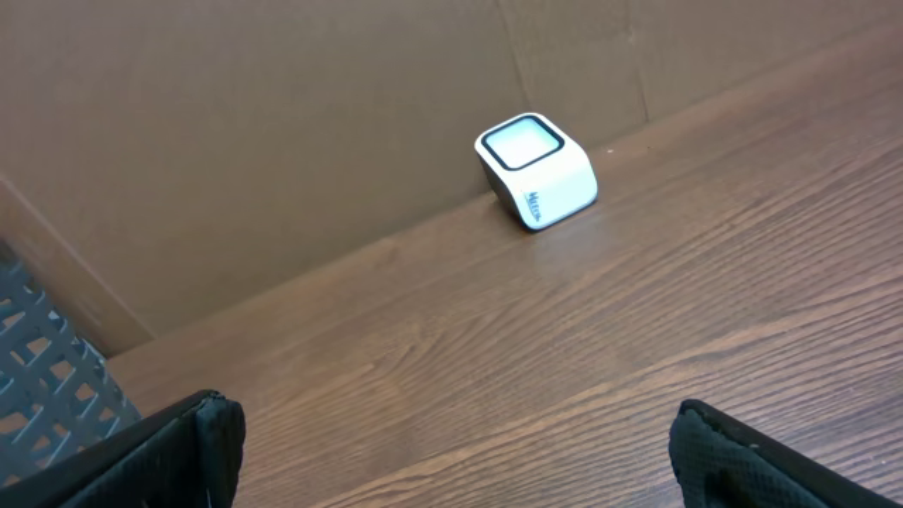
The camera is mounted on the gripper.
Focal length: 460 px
In the direction the fingers point, how far is the grey gridded bin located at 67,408 ahead of the jaws?
=> 137 millimeters
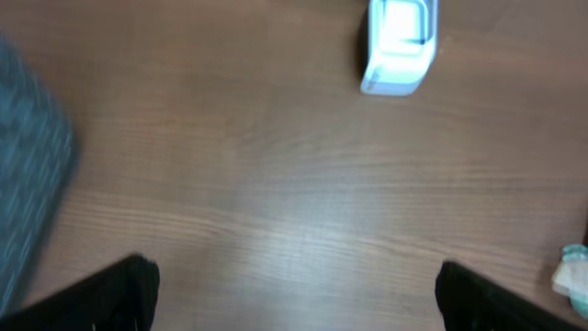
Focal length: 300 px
In the direction the fingers point, how far is the grey gridded bin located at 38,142 ahead of the jaws?
=> 183 millimeters
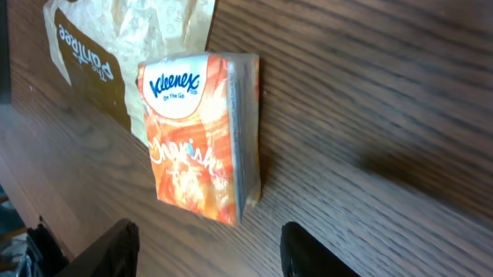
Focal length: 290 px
In the direction the fingers point, how far is the packet located at 197,87 ahead of the jaws?
=> 40 millimeters
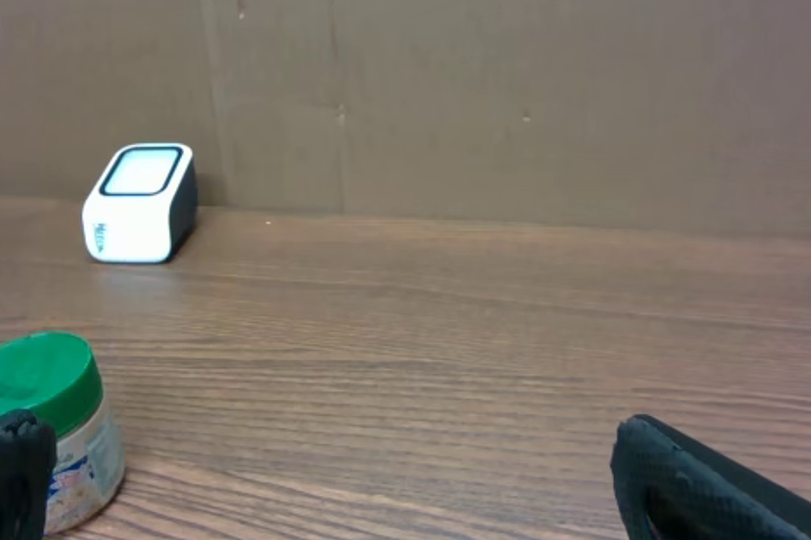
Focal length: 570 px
In the direction the fingers point, how far is the round green lid ahead of the jaws?
=> 150 millimeters
